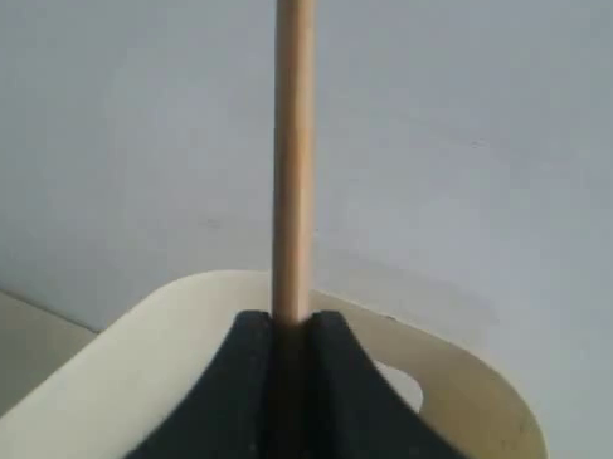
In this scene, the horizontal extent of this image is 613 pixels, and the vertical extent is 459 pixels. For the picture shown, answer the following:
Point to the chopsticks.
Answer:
[292,97]

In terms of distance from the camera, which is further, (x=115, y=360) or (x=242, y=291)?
(x=242, y=291)

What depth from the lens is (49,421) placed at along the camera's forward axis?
0.240m

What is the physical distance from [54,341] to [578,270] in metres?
0.348

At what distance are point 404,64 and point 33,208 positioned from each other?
0.289 metres

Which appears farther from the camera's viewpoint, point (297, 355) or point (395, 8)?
point (395, 8)

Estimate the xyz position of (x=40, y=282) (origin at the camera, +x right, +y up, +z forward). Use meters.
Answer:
(-0.201, -0.040, 0.469)

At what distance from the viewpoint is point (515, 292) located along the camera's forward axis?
317mm

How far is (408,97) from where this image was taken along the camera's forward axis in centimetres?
29.2

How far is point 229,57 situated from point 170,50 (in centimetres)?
3.7

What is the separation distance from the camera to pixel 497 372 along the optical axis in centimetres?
27.1

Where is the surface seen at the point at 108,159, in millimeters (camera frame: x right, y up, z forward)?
(-125, 45, 388)

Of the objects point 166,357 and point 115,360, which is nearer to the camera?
point 115,360

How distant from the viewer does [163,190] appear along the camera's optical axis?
1.250 ft

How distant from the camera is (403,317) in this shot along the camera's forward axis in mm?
352

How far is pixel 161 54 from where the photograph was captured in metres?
0.337

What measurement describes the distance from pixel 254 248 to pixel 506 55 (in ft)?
0.590

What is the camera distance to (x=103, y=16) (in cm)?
34.2
